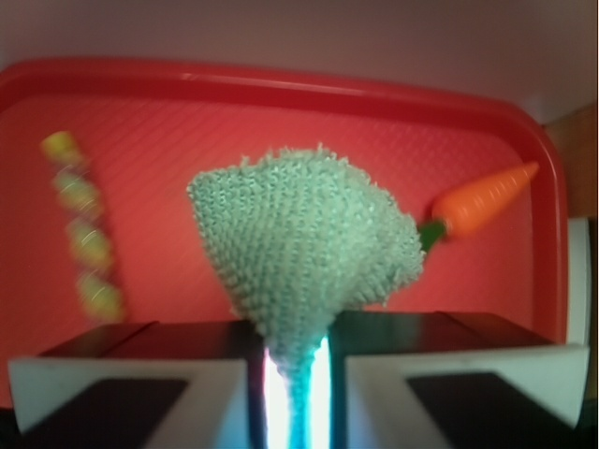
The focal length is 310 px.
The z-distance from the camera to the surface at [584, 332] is 21.1 cm.
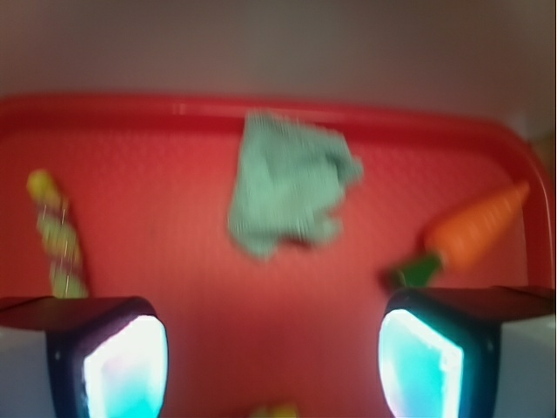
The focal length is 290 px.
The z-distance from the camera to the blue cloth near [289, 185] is 15.3 cm.
